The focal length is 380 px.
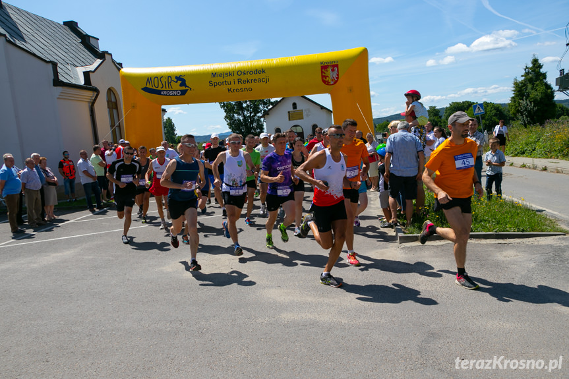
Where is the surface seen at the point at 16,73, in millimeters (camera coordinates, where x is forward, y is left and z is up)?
(15773, 11072, 4788)

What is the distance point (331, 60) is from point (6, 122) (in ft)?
43.4

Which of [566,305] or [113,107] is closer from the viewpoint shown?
[566,305]

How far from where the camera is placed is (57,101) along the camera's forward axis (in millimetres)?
17359

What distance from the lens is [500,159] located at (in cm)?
848

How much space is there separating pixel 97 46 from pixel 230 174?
2474cm

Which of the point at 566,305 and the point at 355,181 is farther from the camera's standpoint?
the point at 355,181

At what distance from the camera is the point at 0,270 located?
6766 mm

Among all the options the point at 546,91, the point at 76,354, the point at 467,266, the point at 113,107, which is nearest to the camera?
the point at 76,354

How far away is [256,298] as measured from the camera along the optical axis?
15.6 ft

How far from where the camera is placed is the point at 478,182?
5094 millimetres

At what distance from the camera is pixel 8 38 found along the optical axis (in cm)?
1573

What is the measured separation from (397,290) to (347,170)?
216cm

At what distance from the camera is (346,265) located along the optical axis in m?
5.89

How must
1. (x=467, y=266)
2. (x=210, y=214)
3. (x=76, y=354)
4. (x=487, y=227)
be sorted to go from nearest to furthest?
(x=76, y=354) → (x=467, y=266) → (x=487, y=227) → (x=210, y=214)

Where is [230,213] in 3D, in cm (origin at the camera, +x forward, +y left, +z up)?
(666, 94, -41)

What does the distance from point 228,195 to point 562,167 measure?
13859mm

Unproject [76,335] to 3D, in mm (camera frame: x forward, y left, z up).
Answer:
(4031, 2190, -1544)

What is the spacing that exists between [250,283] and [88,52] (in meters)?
25.0

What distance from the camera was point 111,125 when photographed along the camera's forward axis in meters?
22.5

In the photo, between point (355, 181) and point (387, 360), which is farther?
point (355, 181)

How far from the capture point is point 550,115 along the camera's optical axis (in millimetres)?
43562

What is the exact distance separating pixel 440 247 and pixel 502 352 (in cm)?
320
